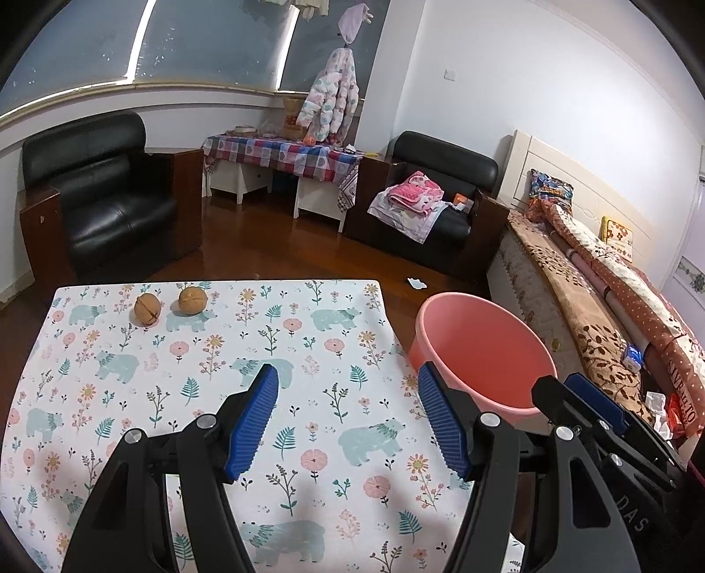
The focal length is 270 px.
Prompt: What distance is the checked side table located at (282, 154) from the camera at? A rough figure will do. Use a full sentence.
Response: The range from the camera to the checked side table located at (282, 154) is 1.6 m.

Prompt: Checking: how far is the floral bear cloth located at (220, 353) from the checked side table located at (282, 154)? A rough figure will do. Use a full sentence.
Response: The floral bear cloth located at (220, 353) and the checked side table located at (282, 154) are 1.7 m apart.

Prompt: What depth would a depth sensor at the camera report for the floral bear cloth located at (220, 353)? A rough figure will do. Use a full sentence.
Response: From where the picture was taken, the floral bear cloth located at (220, 353) is about 0.3 m away.

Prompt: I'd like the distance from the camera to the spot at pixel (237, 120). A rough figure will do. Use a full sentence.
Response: Seen from the camera, the spot at pixel (237, 120) lies at a depth of 1.8 m.

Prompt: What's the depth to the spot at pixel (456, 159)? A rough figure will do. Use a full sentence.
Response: The distance between the lens and the spot at pixel (456, 159) is 1.7 m.

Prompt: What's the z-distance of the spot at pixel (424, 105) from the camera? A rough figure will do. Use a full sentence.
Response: In camera coordinates, the spot at pixel (424, 105) has a depth of 1.7 m.

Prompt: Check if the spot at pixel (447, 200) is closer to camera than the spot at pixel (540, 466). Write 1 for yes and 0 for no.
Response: 0

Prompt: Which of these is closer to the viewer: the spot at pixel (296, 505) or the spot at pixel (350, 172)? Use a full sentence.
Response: Between the spot at pixel (296, 505) and the spot at pixel (350, 172), the one that comes first in depth is the spot at pixel (296, 505).

